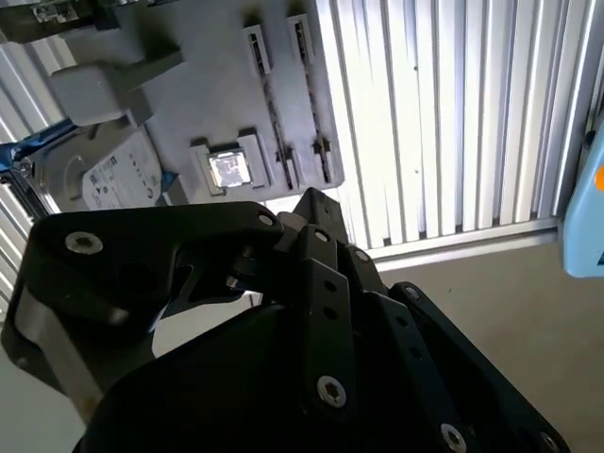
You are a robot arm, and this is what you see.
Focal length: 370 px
<question>Find the depth of the spot at (323, 229).</question>
<answer>Maybe 12.5cm.</answer>
<question>Find the depth of the spot at (541, 70).</question>
<answer>Maybe 32.1cm.</answer>
<question>Find the depth of the spot at (277, 226).</question>
<answer>Maybe 11.4cm.</answer>
